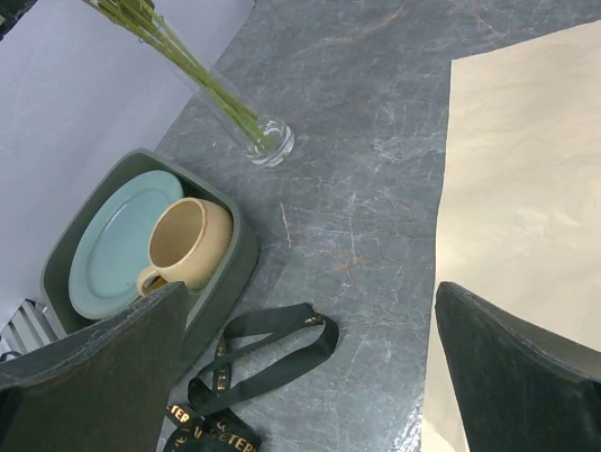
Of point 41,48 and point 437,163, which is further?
point 41,48

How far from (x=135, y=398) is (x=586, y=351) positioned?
0.334 ft

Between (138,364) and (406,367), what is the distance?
0.984 ft

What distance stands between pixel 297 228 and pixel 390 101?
187 mm

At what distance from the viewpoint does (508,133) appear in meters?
0.411

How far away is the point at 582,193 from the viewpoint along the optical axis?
34.7cm

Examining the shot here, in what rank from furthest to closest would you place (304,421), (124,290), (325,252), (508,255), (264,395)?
(124,290) > (325,252) > (264,395) > (304,421) > (508,255)

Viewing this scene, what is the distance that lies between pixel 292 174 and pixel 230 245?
0.141 metres

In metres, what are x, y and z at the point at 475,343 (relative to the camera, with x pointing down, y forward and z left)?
(0.030, 0.111, -0.045)

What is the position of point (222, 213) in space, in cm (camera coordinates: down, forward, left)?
(-1.4, 48.1, 8.3)

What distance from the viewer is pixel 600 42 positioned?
1.320 ft

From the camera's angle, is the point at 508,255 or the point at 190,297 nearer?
the point at 508,255

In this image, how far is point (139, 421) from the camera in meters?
0.109

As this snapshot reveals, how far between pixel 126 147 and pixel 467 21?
2.005 ft

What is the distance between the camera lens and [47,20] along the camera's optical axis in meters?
0.681

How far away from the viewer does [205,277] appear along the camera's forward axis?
1.514ft

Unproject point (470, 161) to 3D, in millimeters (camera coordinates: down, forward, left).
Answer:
(-63, 421, -165)

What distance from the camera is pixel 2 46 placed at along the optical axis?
0.654 meters

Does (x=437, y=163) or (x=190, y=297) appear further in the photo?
(x=190, y=297)

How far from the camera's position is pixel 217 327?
49.3 cm

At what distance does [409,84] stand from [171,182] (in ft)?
1.107

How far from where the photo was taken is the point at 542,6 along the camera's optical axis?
1.510ft

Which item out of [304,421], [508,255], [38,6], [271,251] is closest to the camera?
[508,255]
